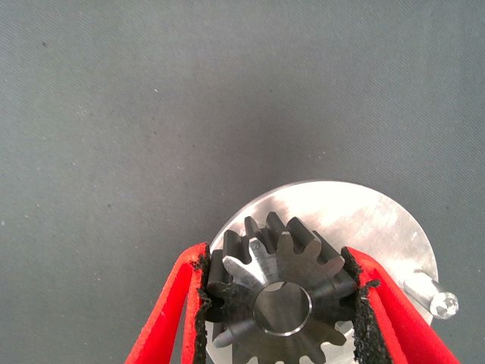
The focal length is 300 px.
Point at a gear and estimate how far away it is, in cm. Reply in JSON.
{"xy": [278, 283], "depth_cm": 8.0}
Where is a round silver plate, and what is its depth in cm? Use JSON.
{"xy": [352, 215], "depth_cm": 15.8}
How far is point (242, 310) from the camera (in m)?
0.079
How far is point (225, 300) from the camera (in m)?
0.079
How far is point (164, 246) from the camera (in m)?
0.155
